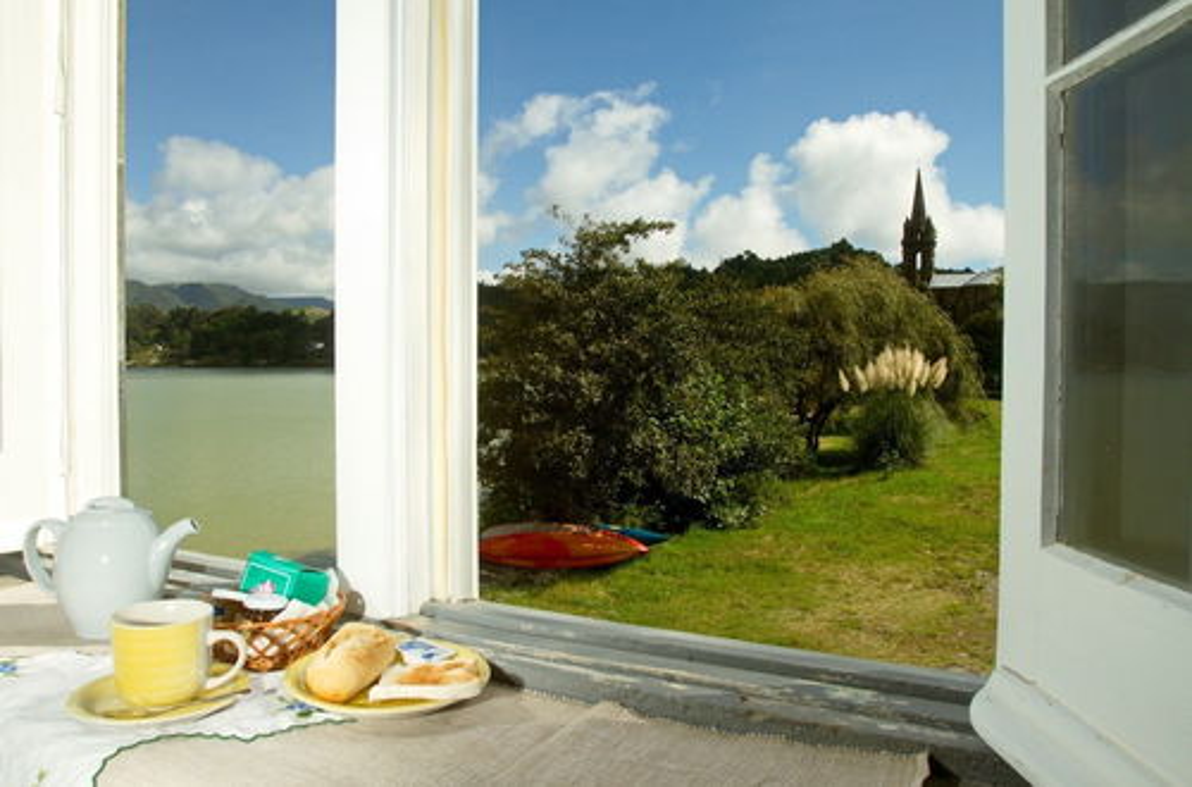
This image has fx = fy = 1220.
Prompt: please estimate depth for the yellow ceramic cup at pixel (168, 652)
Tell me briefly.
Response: Around 1.14m.

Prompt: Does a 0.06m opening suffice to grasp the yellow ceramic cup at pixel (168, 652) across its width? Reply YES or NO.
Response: NO

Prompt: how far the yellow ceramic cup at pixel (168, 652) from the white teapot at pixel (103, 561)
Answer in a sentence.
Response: It's about 0.18m.

